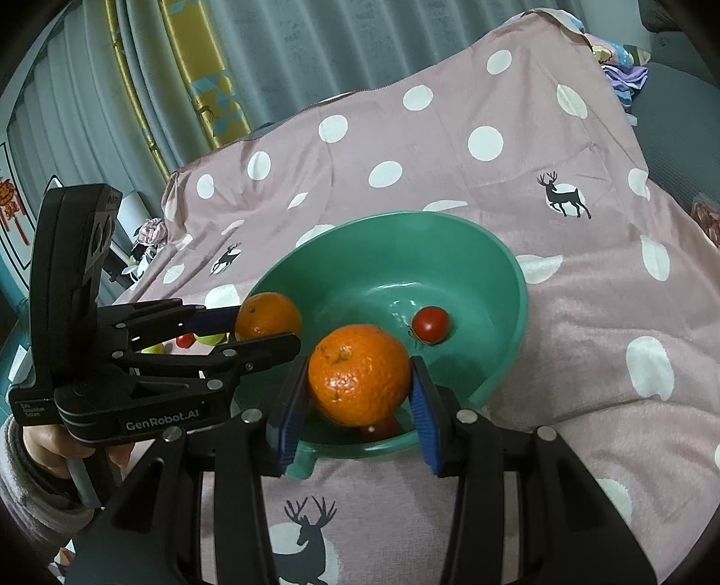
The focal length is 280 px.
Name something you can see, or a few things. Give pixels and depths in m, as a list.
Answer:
- cherry tomato (431, 324): 0.209 m
- green bowl (503, 269): 0.163 m

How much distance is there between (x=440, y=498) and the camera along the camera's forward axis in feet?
0.42

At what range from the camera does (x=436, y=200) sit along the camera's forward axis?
39.9 centimetres

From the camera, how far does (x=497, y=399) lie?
16.7cm

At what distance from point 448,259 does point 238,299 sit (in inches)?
10.39

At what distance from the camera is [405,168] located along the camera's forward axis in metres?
0.48

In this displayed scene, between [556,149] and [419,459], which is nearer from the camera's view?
[419,459]

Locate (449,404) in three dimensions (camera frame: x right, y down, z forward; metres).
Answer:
(0.030, 0.037, 0.084)

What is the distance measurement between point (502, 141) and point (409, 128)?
0.623ft

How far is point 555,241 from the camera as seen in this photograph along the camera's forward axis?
0.27 meters

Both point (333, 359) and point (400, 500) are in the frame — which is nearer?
point (333, 359)

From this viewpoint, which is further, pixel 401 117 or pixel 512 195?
pixel 401 117

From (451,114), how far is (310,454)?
1.847 feet

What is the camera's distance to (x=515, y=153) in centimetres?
37.3

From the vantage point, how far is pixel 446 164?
1.473 ft

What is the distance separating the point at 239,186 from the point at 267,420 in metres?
0.68

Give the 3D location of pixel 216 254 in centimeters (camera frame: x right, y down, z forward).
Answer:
(-30.8, -8.4, 52.6)

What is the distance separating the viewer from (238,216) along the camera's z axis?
0.65 meters
